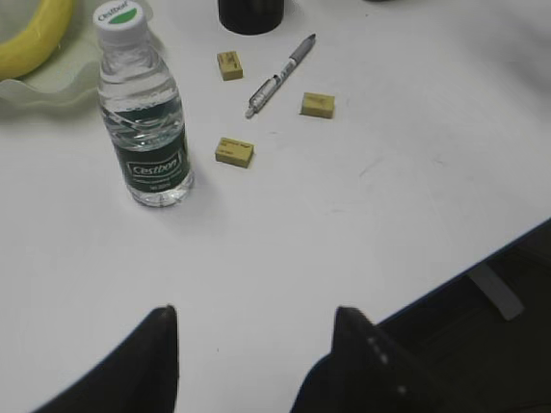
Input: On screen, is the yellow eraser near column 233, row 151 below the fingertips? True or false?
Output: false
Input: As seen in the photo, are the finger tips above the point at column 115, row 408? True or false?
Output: true
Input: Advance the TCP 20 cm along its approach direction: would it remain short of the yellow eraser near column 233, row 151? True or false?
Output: true
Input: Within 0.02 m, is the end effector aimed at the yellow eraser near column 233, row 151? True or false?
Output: false
